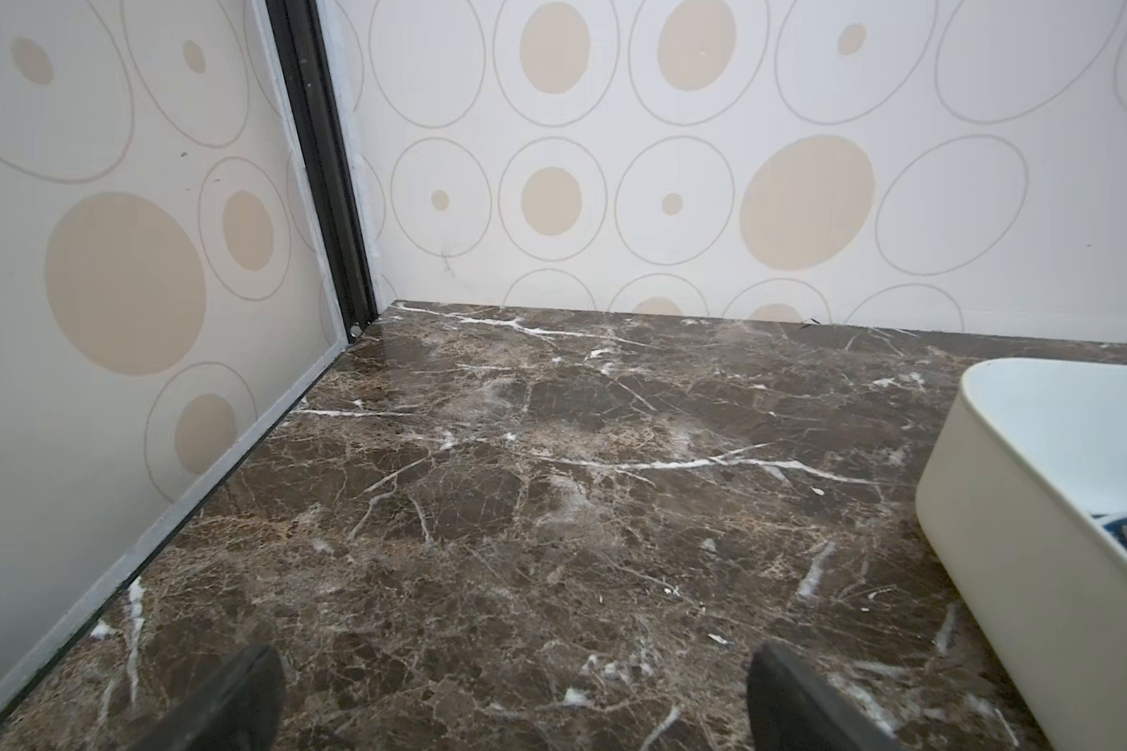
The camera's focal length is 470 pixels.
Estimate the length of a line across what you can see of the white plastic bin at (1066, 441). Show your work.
Real span ≈ 16.6 cm
Edge pixels: (1055, 361), (1055, 748)
Span in pixels = 748 - 361 = 387 px
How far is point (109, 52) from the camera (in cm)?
27.5
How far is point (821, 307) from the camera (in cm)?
45.3
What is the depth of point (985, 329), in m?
0.432
